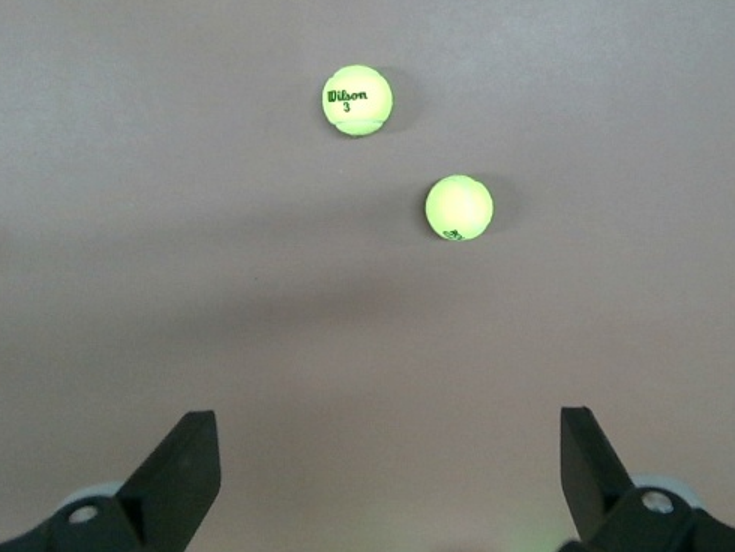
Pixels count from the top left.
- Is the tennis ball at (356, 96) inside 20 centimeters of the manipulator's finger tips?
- No.
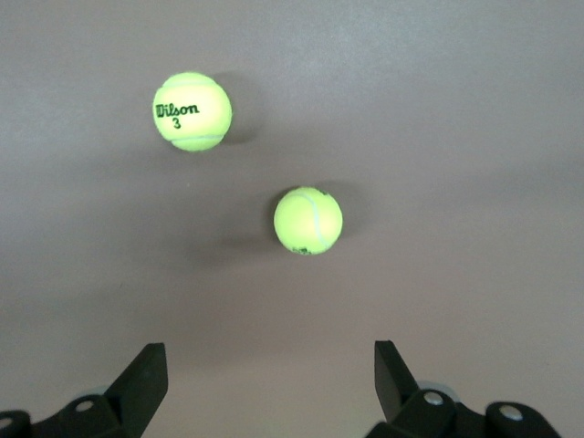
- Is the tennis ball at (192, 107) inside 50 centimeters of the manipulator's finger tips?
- Yes.
